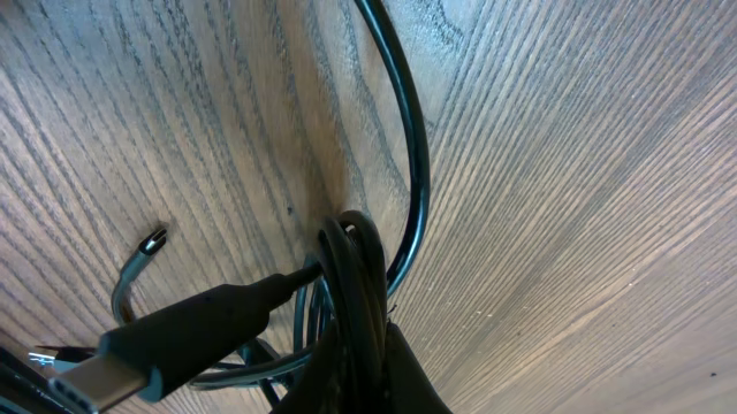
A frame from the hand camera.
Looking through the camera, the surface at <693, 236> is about 19.7 cm away.
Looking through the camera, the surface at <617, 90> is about 12.4 cm away.
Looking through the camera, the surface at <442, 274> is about 19.8 cm away.
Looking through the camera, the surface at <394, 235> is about 16.9 cm away.
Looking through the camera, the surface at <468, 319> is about 24.2 cm away.
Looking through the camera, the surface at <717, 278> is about 23.8 cm away.
